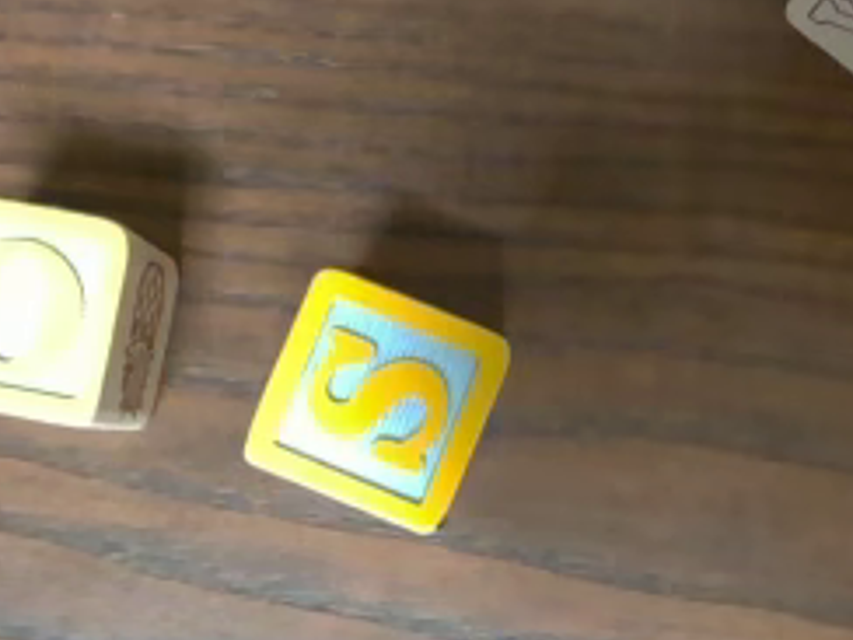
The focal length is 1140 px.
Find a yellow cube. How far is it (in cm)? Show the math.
Location: (40, 302)
Edges: (19, 413), (57, 211)
Apparent span = √((57 − 19)² + (413 − 211)²) = 206 px
Real span ≈ 2.9 cm
Distance = focal length × real span / apparent span = 1140 × 2.9 / 206 = 16.0 cm
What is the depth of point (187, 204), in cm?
19.1
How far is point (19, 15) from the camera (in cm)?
19.2
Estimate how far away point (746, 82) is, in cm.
19.0
